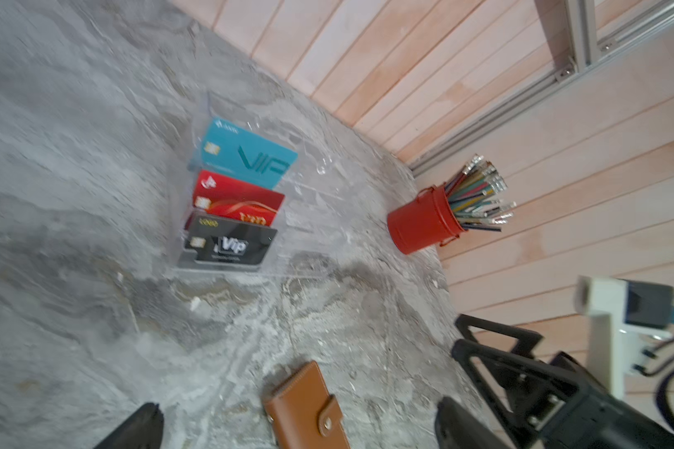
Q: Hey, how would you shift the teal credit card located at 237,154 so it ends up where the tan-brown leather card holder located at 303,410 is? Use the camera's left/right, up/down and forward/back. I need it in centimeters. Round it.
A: Right: 6 centimeters, down: 22 centimeters and forward: 2 centimeters
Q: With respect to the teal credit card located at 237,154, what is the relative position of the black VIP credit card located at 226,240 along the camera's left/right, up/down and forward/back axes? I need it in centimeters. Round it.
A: Left: 1 centimeter, down: 7 centimeters and forward: 2 centimeters
